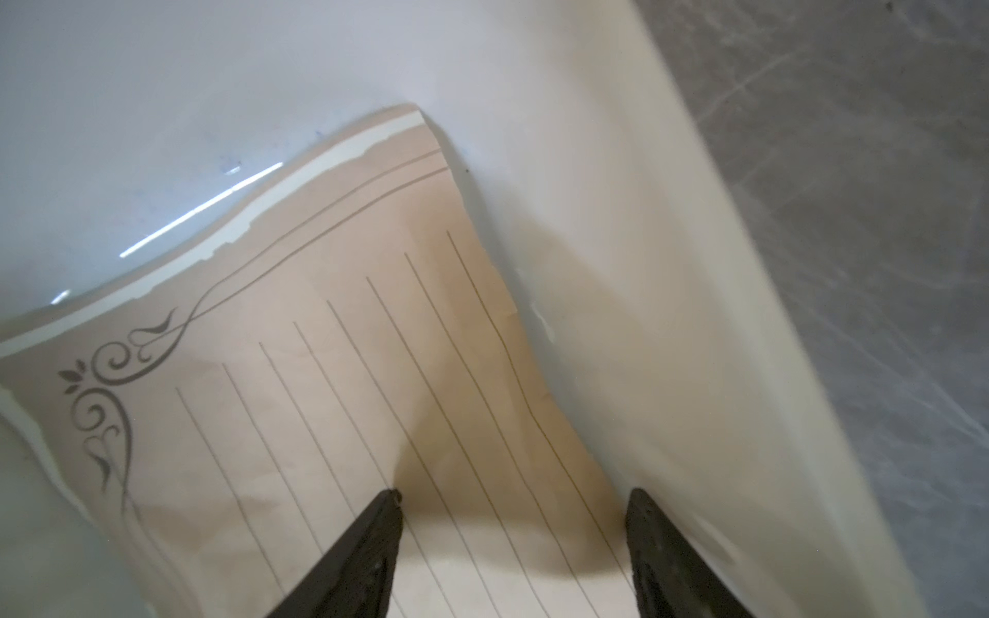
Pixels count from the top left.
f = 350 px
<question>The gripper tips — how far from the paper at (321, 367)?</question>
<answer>65 mm</answer>
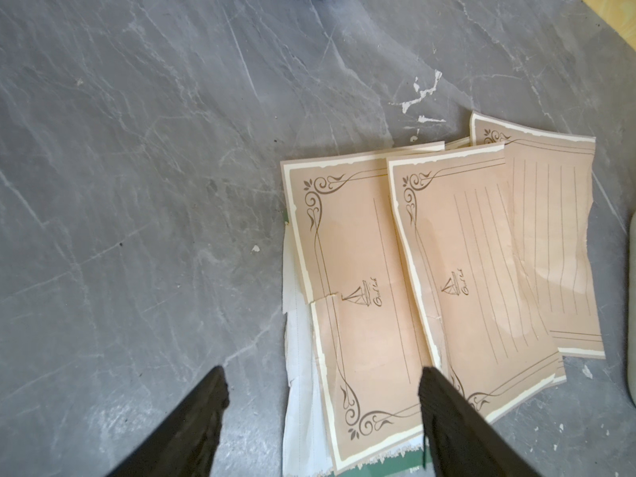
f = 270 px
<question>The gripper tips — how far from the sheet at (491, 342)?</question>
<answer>170 mm</answer>
